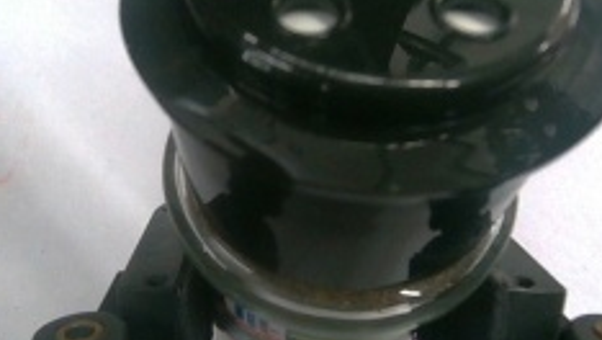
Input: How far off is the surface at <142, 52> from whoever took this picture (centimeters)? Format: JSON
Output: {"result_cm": 3.9}
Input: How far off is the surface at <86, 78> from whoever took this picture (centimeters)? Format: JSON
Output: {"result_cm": 17.6}
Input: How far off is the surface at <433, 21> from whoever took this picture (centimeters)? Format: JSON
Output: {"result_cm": 3.9}
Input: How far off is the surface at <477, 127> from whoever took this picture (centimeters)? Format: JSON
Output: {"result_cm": 3.9}
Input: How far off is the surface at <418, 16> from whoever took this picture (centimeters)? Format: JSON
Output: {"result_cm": 3.9}
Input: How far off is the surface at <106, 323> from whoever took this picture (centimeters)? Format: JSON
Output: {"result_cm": 6.3}
